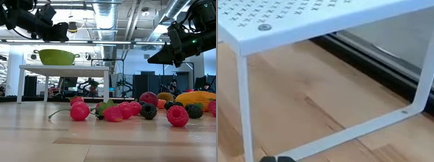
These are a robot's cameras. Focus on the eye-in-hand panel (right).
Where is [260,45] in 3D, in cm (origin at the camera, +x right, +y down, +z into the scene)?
(-4.7, -2.6, 23.2)

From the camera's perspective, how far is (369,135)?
362 millimetres

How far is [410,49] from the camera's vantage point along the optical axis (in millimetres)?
2577

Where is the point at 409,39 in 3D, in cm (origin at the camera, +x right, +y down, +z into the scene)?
(59.8, -30.8, 273.2)

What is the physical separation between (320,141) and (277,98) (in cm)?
9.5

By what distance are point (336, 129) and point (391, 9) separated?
0.448 feet

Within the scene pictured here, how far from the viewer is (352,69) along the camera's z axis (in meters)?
0.49

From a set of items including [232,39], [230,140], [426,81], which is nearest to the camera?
[232,39]

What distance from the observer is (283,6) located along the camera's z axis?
283mm

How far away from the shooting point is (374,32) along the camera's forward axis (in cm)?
283.1

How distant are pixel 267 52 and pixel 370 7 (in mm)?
264

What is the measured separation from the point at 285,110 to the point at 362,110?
0.09 metres

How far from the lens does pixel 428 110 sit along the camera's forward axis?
15.95 inches

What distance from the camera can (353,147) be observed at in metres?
0.34

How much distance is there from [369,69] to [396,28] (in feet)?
8.30

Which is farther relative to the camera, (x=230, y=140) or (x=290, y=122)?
(x=290, y=122)

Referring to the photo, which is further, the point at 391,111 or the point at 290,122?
the point at 391,111

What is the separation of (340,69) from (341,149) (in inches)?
6.63

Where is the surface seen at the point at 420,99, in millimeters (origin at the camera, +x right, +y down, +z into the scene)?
(101, 22, 400)

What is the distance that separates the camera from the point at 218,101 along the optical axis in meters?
0.39

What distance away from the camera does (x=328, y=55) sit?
1.707ft

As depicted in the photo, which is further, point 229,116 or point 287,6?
point 229,116

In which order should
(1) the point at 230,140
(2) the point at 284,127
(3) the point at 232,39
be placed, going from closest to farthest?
(3) the point at 232,39, (1) the point at 230,140, (2) the point at 284,127
